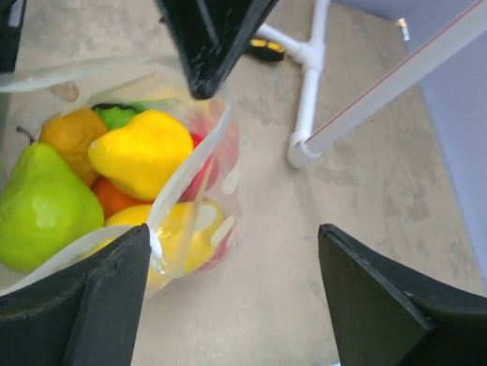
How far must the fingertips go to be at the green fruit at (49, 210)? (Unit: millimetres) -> around 172 millimeters
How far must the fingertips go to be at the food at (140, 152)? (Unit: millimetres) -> around 181 millimeters
